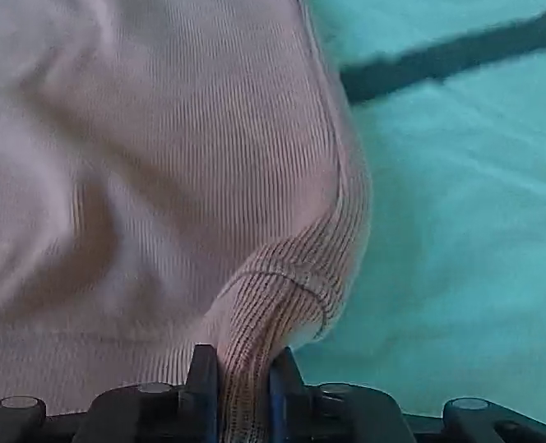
range point (x=144, y=67) to point (x=542, y=174) (m) = 0.171
farther item, point (x=504, y=126) vs point (x=180, y=320) = point (x=504, y=126)
point (x=144, y=67) depth (from camera) (m) = 0.261
depth at point (x=25, y=241) (m) = 0.206
point (x=542, y=174) distance from lens (m) = 0.197
depth of point (x=178, y=248) (m) = 0.196
